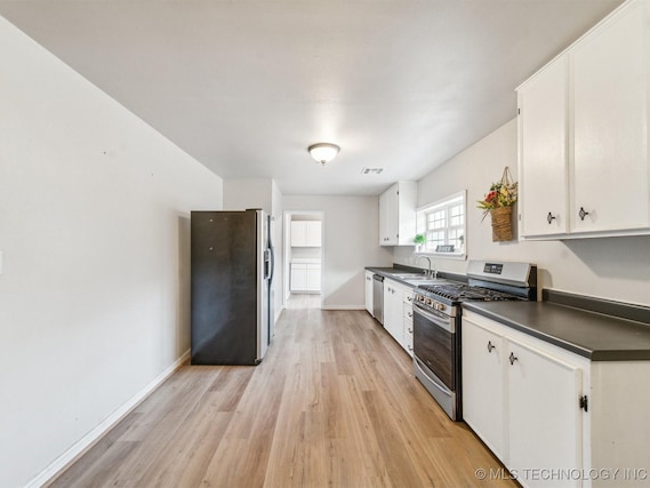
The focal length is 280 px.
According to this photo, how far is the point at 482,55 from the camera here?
162 centimetres

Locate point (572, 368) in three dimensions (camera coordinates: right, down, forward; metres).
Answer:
(1.01, 0.51, 1.16)

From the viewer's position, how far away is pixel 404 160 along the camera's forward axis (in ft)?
11.6

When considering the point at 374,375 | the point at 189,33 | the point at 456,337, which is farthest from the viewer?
the point at 374,375

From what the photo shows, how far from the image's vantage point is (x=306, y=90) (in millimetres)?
1953

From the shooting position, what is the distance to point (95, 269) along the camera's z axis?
187cm

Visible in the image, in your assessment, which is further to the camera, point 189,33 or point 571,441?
point 189,33

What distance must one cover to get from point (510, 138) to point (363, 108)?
4.28 ft

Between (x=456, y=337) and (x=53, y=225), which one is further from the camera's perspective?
(x=456, y=337)

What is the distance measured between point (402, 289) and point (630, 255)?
2154 mm

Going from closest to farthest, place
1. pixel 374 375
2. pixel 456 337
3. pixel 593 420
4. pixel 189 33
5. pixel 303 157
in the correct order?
pixel 593 420 < pixel 189 33 < pixel 456 337 < pixel 374 375 < pixel 303 157

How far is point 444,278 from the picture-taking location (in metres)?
3.58

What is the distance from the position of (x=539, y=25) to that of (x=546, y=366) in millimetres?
1650

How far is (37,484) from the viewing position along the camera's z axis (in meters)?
1.47

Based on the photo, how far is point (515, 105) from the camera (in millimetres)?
2174

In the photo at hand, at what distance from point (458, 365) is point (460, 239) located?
66.8 inches

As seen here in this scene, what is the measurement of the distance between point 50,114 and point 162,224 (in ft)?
4.22

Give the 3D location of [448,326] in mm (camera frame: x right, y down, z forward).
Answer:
(918, 614, 2103)

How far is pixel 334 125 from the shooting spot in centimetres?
250

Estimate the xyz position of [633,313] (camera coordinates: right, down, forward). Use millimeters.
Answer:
(1605, 363, 1492)

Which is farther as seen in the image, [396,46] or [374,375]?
[374,375]

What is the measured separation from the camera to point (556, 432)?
125 centimetres

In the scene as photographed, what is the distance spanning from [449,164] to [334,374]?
9.30ft
